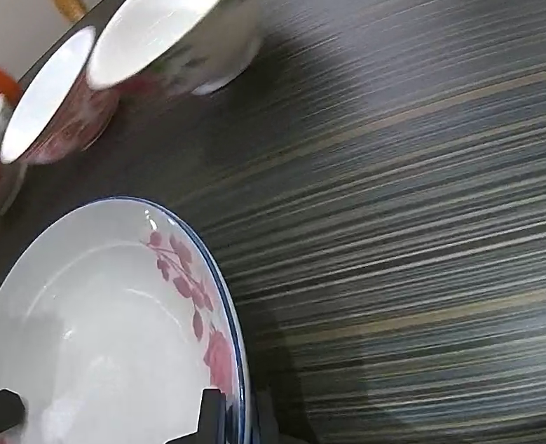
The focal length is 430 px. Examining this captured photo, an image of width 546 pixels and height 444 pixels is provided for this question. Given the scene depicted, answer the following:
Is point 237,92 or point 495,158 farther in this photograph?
point 237,92

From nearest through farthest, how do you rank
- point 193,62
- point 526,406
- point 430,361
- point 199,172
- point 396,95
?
point 526,406
point 430,361
point 396,95
point 193,62
point 199,172

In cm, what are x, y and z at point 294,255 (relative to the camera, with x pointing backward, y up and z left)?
(-15.7, -1.2, -0.8)

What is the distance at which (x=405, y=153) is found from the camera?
0.149 meters

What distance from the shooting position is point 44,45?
2.416 feet

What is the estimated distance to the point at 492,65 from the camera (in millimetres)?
143

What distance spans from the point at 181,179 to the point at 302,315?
103 millimetres

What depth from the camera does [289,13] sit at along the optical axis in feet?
0.733

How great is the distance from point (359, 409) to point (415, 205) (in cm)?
6.8

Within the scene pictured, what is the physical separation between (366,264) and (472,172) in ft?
0.157

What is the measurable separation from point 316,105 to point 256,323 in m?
0.095

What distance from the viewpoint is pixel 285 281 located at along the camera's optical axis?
154mm

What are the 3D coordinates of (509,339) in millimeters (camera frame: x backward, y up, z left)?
(-105, -30, -67)

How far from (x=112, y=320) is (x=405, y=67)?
6.31 inches

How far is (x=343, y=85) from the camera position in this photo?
179 mm

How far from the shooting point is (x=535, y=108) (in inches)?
5.01

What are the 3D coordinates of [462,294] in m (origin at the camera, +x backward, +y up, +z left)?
(-0.118, -0.020, -0.057)

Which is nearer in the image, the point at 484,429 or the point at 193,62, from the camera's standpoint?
the point at 484,429

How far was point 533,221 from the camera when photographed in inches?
4.51

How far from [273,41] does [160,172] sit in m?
0.094

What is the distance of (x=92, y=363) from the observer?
0.164 metres

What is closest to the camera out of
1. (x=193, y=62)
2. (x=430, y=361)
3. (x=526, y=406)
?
(x=526, y=406)
